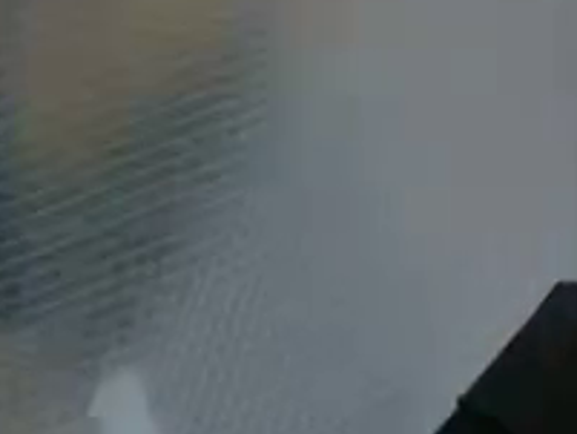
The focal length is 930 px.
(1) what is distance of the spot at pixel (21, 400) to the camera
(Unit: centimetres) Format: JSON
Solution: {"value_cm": 21.0}
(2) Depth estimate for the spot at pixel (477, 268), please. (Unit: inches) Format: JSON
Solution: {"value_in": 6.4}
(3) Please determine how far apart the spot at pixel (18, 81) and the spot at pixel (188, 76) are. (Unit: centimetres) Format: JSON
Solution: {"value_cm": 3.2}
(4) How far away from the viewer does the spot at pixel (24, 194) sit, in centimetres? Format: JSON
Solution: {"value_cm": 20.3}
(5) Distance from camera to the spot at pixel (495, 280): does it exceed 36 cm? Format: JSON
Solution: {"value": false}
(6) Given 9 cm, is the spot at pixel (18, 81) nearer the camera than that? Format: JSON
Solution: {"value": false}
